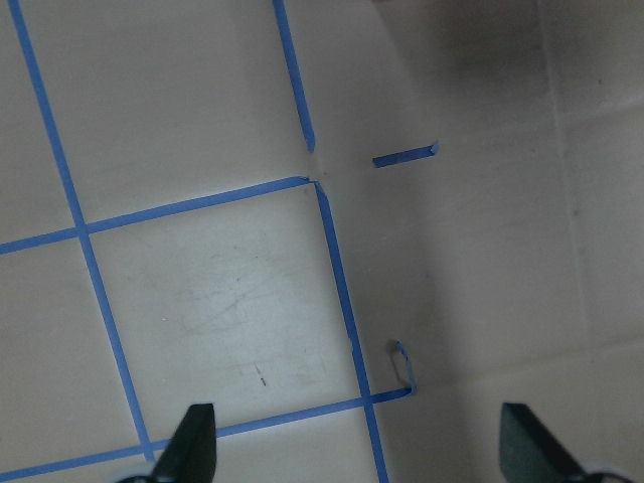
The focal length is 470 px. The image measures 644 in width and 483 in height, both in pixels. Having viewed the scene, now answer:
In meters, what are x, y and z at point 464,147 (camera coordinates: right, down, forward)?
(0.136, -0.094, 0.455)

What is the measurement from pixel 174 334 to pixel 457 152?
0.34 metres

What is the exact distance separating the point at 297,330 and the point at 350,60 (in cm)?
27.1

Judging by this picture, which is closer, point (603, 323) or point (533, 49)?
point (533, 49)

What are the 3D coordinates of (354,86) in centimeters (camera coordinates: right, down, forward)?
(2.9, -15.1, 44.6)

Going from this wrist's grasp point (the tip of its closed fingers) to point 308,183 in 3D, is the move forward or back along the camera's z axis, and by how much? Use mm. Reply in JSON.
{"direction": "forward", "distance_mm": 299}

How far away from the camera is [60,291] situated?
18.53 inches

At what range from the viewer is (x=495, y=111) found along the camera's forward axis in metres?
0.45

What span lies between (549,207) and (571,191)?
0.03 meters

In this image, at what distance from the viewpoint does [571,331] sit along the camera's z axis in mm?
483

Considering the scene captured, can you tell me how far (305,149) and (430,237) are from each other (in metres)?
0.15

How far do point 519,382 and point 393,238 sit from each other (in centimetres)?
20.4

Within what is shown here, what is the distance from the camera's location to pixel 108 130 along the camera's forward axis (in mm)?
450

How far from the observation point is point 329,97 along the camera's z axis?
1.467 ft

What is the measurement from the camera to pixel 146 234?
464 mm

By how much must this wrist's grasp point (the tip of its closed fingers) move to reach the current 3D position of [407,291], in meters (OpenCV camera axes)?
(0.071, -0.009, 0.315)

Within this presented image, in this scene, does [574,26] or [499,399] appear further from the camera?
[499,399]

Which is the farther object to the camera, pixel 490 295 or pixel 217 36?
pixel 490 295

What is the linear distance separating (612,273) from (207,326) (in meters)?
0.42

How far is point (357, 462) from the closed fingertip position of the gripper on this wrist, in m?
0.39

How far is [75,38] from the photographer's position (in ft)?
1.43

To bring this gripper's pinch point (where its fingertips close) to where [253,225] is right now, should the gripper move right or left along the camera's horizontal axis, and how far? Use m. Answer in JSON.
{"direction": "left", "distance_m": 0.084}

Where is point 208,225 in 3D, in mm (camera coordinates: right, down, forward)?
(-115, -17, 464)

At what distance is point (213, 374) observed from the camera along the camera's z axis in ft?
1.59

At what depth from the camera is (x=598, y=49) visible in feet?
1.46
